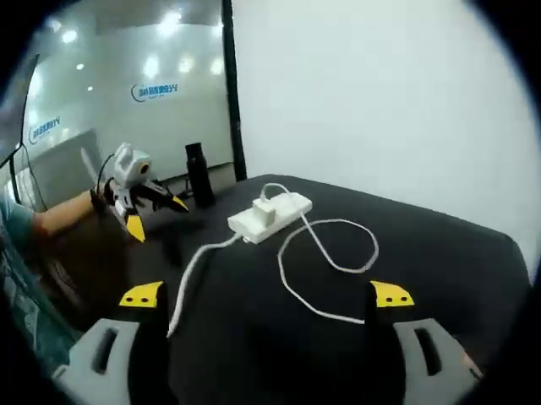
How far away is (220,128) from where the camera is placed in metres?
0.919

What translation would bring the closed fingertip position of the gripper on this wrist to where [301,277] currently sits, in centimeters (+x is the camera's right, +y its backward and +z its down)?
(3.8, -13.5, 6.3)

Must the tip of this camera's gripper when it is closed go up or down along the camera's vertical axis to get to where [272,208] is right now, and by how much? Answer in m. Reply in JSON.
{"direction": "up", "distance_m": 0.043}

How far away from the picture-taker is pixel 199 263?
0.305 metres

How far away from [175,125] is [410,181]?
1.011m

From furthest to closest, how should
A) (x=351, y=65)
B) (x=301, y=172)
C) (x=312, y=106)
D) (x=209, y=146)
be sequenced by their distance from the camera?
(x=209, y=146)
(x=301, y=172)
(x=312, y=106)
(x=351, y=65)

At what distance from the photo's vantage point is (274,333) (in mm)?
174

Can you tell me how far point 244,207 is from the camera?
0.530m

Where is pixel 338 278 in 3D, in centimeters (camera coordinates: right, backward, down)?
(10.8, -24.9, 12.0)

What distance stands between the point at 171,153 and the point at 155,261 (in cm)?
64.5

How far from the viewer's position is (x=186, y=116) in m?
0.764

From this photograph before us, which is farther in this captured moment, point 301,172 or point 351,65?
point 301,172

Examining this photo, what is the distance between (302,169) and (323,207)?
0.302 meters

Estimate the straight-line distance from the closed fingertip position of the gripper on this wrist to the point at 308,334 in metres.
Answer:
0.116

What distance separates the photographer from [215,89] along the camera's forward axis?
82.0cm

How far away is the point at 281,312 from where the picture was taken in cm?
20.4

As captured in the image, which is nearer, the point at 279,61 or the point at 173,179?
the point at 279,61

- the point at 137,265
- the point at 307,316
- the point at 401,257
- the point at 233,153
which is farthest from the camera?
the point at 233,153

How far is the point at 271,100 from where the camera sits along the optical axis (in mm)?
732

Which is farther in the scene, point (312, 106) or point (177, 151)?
point (177, 151)

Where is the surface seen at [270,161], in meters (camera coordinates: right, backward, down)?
(0.001, -0.880, -0.204)

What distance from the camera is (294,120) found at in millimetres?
685

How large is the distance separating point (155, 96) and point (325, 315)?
39.18 inches

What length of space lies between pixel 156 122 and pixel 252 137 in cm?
51.0

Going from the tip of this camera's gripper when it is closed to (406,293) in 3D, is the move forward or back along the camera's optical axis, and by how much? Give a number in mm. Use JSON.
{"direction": "back", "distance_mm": 55}

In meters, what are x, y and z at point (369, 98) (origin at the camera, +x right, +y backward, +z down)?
(0.318, -0.433, -0.332)

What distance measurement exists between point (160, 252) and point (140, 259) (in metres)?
0.053
